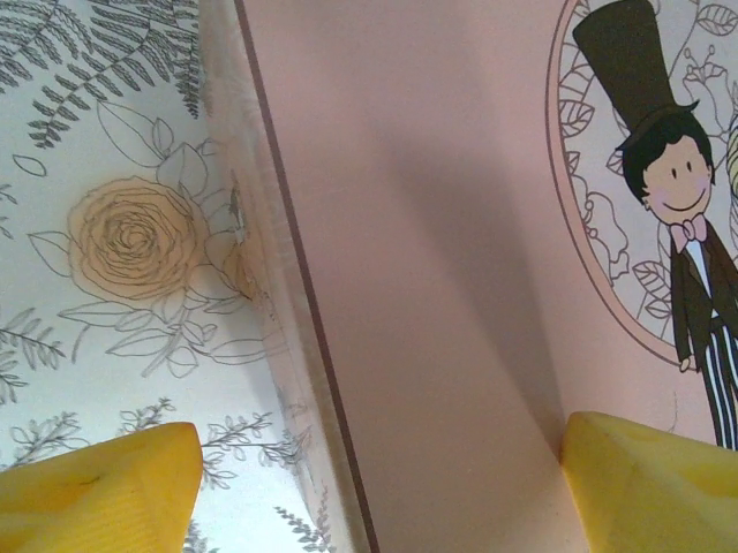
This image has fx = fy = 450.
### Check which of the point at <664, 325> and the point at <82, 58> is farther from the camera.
point at <82, 58>

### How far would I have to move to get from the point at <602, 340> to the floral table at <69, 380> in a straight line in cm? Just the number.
15.0

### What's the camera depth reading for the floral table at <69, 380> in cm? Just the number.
13.3

